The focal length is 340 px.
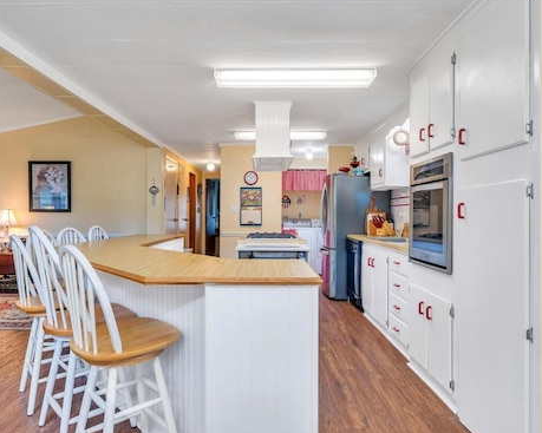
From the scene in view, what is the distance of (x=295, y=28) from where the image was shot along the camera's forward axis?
6.67ft

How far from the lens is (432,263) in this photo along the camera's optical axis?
2187 millimetres

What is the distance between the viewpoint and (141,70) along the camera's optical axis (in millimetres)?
2630

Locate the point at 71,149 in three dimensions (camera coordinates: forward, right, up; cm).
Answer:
(537, -320, 108)

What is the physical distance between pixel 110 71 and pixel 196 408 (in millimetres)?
2498

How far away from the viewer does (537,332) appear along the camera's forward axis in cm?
139

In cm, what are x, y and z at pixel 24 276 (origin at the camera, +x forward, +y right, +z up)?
(196, -145, -35)

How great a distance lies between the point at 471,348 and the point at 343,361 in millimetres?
1055

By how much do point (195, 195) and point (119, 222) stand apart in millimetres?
3507

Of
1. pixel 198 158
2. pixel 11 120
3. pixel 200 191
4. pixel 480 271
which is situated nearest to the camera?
pixel 480 271

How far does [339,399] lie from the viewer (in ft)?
6.88

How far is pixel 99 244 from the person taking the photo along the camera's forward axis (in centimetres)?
277

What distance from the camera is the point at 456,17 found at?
193 centimetres

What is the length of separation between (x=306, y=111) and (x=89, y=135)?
3698mm

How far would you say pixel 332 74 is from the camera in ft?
8.54

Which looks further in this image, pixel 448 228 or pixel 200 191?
pixel 200 191

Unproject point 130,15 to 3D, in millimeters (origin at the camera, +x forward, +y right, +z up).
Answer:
(1896, -791, 1126)

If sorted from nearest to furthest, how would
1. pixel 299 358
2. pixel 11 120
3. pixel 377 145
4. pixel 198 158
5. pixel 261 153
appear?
1. pixel 299 358
2. pixel 261 153
3. pixel 377 145
4. pixel 11 120
5. pixel 198 158

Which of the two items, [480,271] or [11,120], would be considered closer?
[480,271]

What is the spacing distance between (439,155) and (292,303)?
4.78ft

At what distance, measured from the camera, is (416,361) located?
2471 mm

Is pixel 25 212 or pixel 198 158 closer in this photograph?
pixel 25 212

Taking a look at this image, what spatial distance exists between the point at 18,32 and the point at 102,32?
0.52 metres
